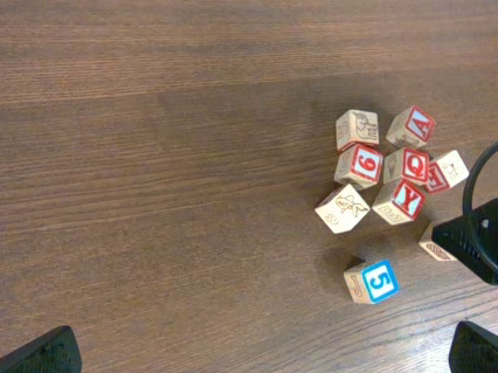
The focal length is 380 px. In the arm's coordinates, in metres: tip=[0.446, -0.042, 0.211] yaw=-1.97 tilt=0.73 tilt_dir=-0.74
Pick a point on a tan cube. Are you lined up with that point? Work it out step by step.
Tan cube: at (343, 208)
Where the gripper would land if lowered vertically: (185, 312)
Error right in the image ≈ 0.125 m
Error up in the image ≈ 0.089 m
Image right, in the arm's axes = (cos(yaw), sin(yaw)) = (cos(-1.97), sin(-1.97)) = (-0.389, -0.921)
Image up, in the arm's axes = (-sin(yaw), cos(yaw)) = (0.921, -0.389)
Move = error right * image right + error up * image up = 0.125 * (-0.389, -0.921) + 0.089 * (0.921, -0.389) = (0.033, -0.150) m
Goal = tip + move = (0.446, -0.042) + (0.033, -0.150) = (0.479, -0.192) m
Distance to move = sqrt(0.033^2 + (-0.150)^2) = 0.154 m
Lined up (within 0.02 m)? 0.154 >= 0.02, so no
